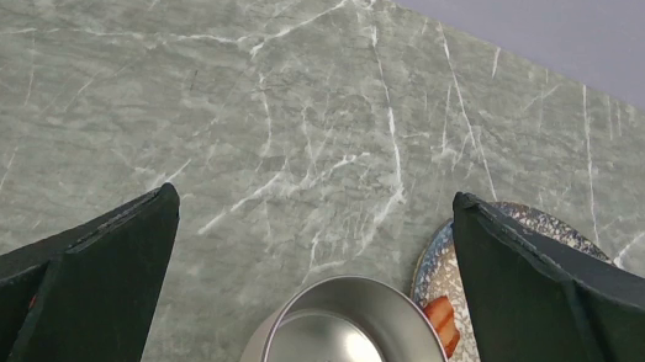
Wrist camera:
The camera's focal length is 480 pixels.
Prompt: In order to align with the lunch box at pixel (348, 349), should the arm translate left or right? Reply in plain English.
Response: Horizontally, the lunch box at pixel (348, 349) is offset from the gripper to the right.

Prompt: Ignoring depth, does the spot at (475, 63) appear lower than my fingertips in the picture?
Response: No.

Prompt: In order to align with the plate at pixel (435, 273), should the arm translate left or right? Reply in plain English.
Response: Horizontally, the plate at pixel (435, 273) is offset from the gripper to the right.

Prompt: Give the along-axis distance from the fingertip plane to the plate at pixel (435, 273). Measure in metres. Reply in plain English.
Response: The forward distance from the fingertips along the gripper's pointing direction to the plate at pixel (435, 273) is 0.081 metres.

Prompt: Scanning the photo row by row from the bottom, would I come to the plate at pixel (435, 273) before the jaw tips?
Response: Yes.

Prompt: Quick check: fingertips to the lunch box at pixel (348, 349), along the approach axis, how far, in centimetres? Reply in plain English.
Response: In the pointing direction, the distance still to close between the jaws and the lunch box at pixel (348, 349) is 1.7 centimetres.

